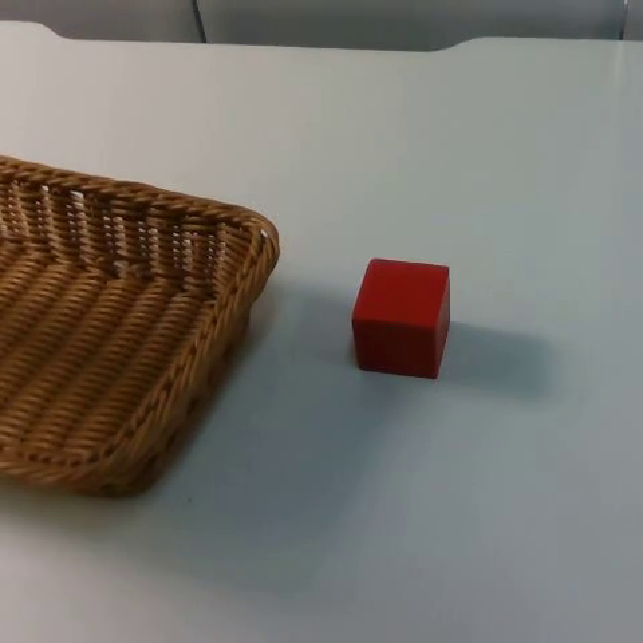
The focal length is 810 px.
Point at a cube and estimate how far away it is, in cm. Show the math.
Location: (399, 318)
Edge pixels: (394, 374), (408, 261)
Span in the image = √((408 − 394)² + (374 − 261)²) = 114 px
Actual span ≈ 6.9 cm
Depth = focal length × actual span / span in the image = 810 × 6.9 / 114 = 49.0 cm
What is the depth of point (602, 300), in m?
0.54
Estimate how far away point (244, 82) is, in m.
0.71
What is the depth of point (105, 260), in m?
0.54
